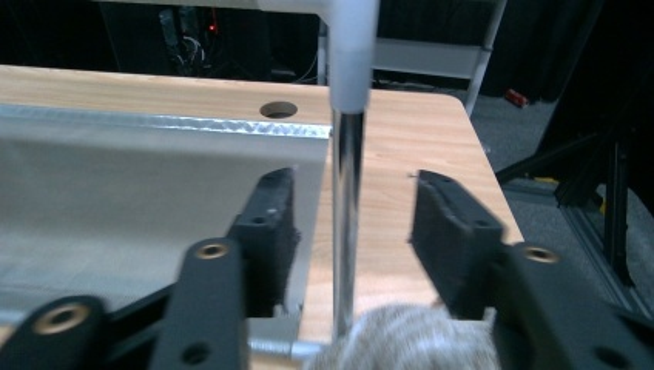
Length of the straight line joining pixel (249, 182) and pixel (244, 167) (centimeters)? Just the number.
2.8
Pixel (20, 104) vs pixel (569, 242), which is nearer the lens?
pixel (20, 104)
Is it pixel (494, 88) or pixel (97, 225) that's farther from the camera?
pixel (494, 88)
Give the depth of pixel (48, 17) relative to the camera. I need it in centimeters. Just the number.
119.6
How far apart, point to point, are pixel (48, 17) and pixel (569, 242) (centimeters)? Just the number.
197.3
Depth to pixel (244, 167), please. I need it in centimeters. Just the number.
34.6
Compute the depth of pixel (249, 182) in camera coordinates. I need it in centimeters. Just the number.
32.5
